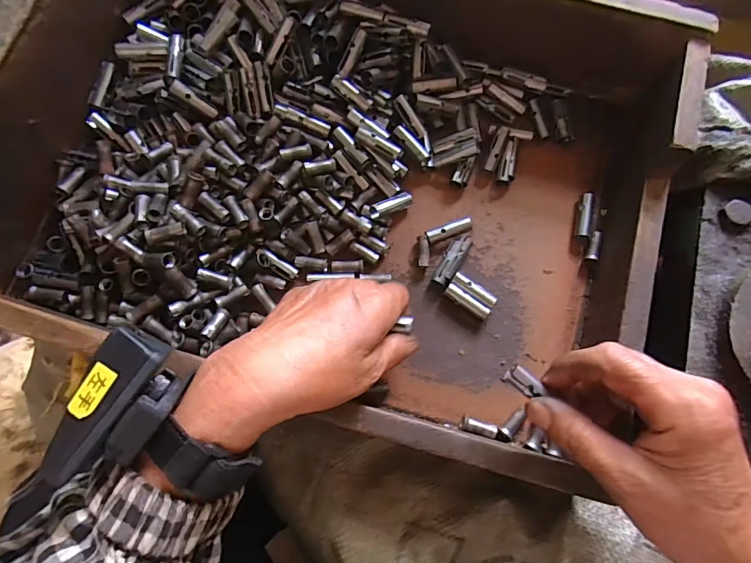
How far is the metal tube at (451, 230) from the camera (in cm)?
35.4
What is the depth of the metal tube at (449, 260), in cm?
34.9
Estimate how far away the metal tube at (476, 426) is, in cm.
32.0
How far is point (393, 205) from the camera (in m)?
0.346
